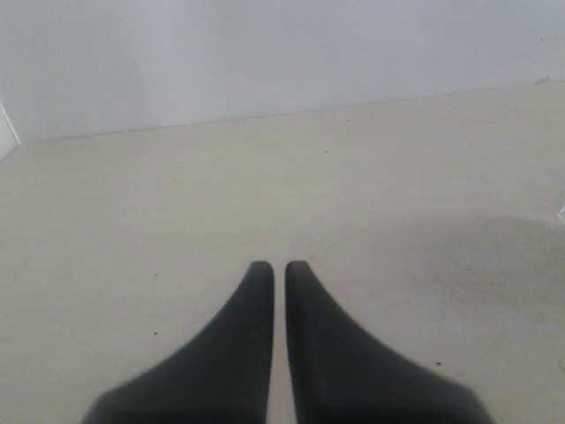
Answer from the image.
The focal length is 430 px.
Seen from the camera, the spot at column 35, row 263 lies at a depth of 43.2 centimetres.
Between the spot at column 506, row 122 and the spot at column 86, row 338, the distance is 54.5 centimetres.
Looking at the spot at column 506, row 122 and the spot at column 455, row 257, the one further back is the spot at column 506, row 122.
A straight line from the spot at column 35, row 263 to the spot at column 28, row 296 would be 4.7 centimetres long.
